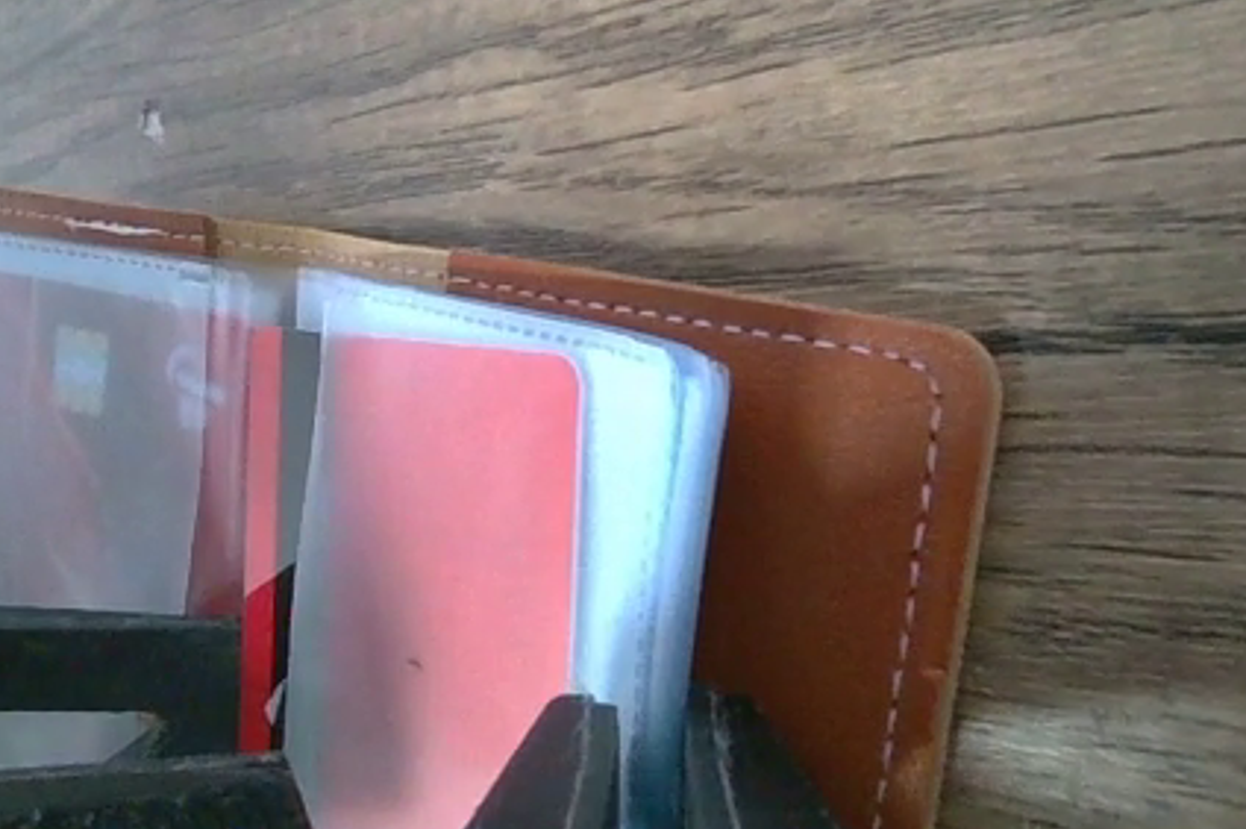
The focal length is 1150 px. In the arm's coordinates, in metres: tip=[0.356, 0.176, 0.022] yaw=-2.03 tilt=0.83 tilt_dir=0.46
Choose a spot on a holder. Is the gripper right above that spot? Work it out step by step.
Holder: pixel (827, 498)
Going straight down, the gripper lands at: (648, 763)
Gap right in the image: about 0.014 m
Gap up in the image: about 0.023 m
Image right, in the arm's axes = (cos(yaw), sin(yaw)) = (cos(-2.03), sin(-2.03)) = (-0.443, -0.896)
Image up, in the arm's axes = (-sin(yaw), cos(yaw)) = (0.896, -0.443)
Move = gap right * image right + gap up * image up = 0.014 * (-0.443, -0.896) + 0.023 * (0.896, -0.443) = (0.014, -0.023) m
New position = tip + move = (0.356, 0.176) + (0.014, -0.023) = (0.370, 0.153) m
Length of the move = sqrt(0.014^2 + (-0.023)^2) = 0.027 m
Lined up (within 0.02 m)? 0.027 >= 0.02, so no
